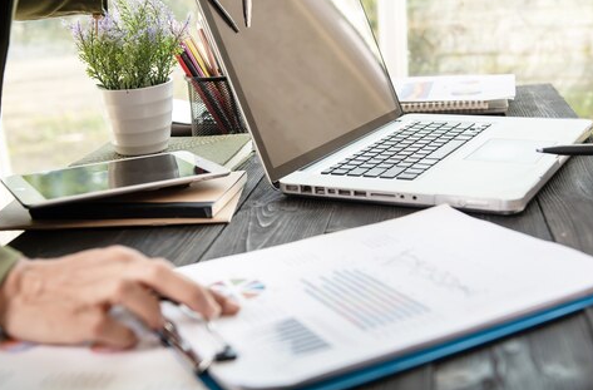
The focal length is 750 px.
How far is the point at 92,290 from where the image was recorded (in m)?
0.59

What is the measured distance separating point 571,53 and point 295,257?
84.4 inches

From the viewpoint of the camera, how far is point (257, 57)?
107cm

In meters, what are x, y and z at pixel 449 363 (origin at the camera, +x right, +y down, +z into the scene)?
(0.11, 0.12, 0.56)

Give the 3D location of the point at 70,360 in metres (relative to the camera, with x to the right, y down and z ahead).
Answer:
(-0.17, 0.13, 0.58)

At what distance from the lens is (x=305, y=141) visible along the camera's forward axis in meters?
1.07

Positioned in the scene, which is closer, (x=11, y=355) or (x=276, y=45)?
(x=11, y=355)

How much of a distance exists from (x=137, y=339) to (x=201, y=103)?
2.58 ft

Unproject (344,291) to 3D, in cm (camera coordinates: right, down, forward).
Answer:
(4, 8, 65)

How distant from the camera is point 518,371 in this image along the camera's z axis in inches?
21.3

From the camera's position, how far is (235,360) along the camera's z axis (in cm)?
55

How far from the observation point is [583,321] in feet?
1.98

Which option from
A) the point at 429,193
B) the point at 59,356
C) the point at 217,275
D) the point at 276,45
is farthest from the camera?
the point at 276,45

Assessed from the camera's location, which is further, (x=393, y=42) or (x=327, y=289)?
(x=393, y=42)

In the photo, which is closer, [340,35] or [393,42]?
[340,35]

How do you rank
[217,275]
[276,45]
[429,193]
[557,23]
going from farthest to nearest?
[557,23], [276,45], [429,193], [217,275]

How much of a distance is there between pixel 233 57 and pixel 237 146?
19 centimetres

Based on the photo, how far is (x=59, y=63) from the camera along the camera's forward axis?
3.02 meters

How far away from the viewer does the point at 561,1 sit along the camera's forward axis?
2529 mm

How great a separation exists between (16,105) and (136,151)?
6.98 feet

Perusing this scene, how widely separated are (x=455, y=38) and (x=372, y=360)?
90.0 inches

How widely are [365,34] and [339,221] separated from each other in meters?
0.59

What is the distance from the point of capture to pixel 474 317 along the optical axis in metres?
0.59
